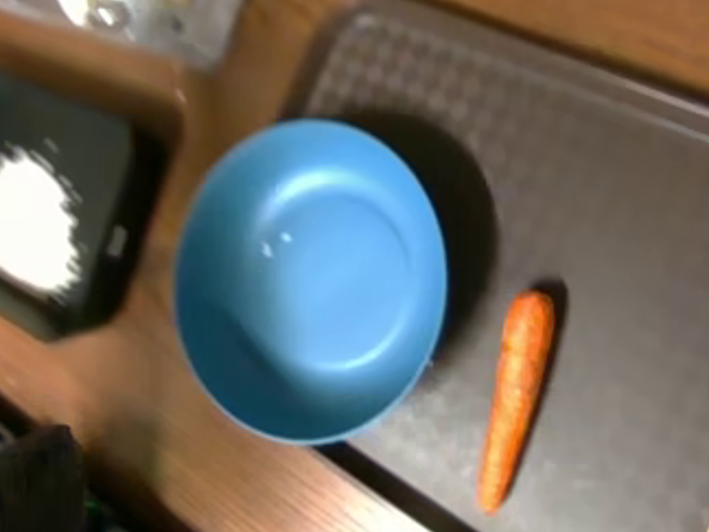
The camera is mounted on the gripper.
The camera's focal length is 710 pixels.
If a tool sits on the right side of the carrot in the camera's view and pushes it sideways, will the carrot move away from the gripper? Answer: no
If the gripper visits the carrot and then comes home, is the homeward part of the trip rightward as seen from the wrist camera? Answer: no
